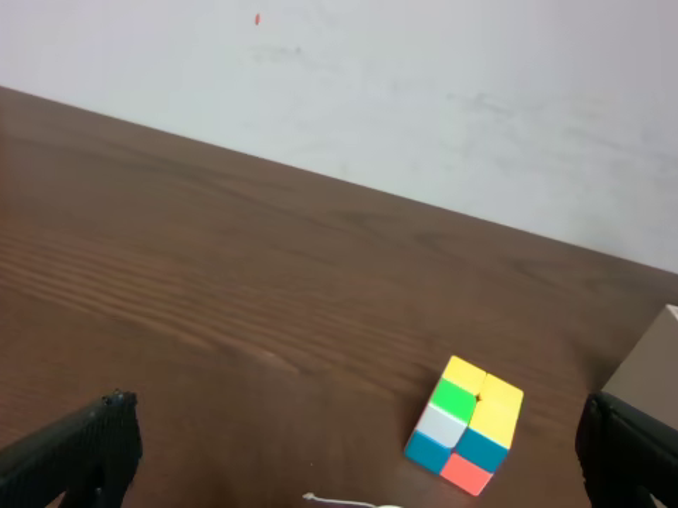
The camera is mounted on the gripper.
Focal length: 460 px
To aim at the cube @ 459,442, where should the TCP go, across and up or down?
2.4 inches to the right; 5.4 inches down.
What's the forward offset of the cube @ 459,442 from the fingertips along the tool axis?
4.6 inches.
